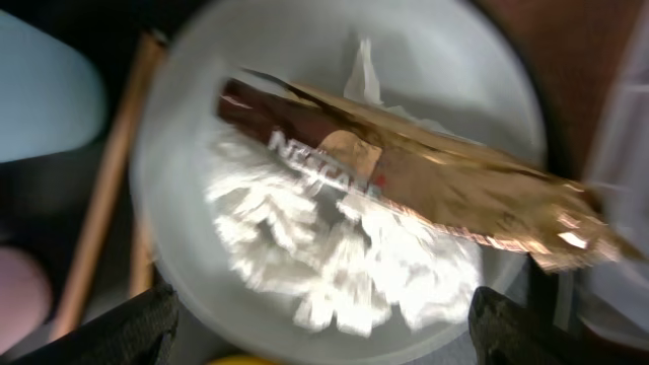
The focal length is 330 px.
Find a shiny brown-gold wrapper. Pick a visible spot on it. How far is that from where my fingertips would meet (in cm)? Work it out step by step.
Where the fingertips would meet: pixel (320, 302), depth ≈ 9.5 cm
Shiny brown-gold wrapper: pixel (449, 181), depth ≈ 13.9 cm
Ahead = object depth - fingertip depth = 13.9 - 9.5 = 4.4 cm
Right of the fingertips ≈ 5.4 cm
Down from the fingertips ≈ -3.5 cm
Straight-line distance = √(ahead² + right² + down²) = √(4.4² + 5.4² + (-3.5)²) = 7.8 cm
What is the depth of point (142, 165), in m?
0.169
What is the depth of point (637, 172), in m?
0.153
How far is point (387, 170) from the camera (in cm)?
13.9
